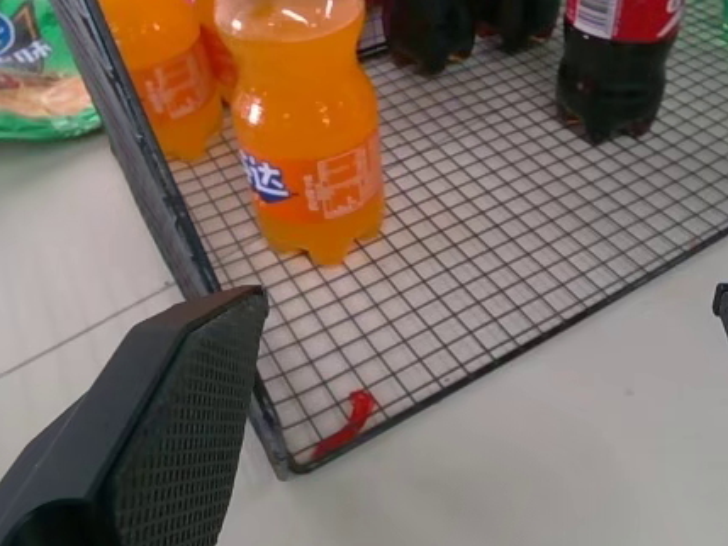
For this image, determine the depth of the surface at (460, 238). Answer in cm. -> I'd say 32.7 centimetres.
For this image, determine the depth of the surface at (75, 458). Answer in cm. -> I'd say 6.5 centimetres.
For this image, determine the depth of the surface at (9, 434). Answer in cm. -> I'd say 27.8 centimetres.
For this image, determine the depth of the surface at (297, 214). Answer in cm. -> I'd say 29.5 centimetres.
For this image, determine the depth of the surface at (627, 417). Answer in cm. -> I'd say 24.6 centimetres.
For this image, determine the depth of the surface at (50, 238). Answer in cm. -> I'd say 36.1 centimetres.
